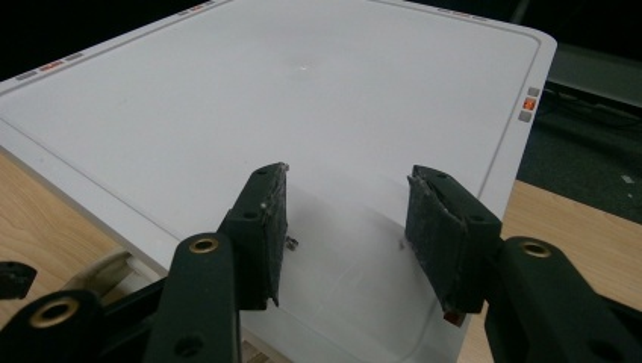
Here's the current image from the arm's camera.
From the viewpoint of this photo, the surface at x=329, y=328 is 3.6 inches away.
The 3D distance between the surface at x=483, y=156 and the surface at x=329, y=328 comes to 3.9 inches.
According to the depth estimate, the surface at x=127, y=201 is 4.8 inches from the camera.
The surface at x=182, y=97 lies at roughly 6.8 inches from the camera.
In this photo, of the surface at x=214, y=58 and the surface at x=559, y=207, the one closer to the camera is the surface at x=214, y=58.
